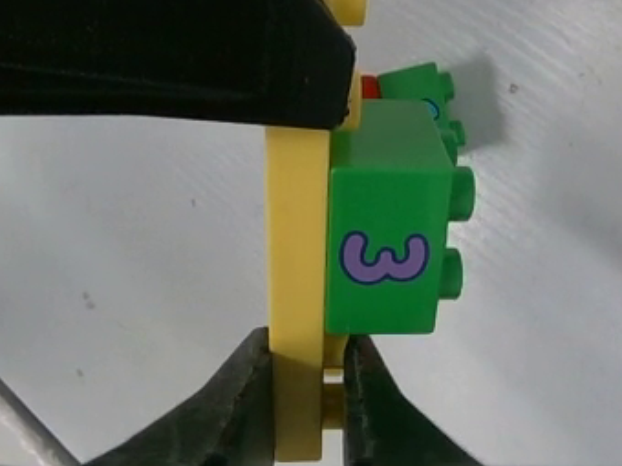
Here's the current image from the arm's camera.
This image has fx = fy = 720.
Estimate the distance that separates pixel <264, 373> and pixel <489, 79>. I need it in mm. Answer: 163 mm
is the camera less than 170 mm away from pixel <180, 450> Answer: yes
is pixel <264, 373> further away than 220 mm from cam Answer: no
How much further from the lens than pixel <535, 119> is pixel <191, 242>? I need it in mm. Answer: 77 mm
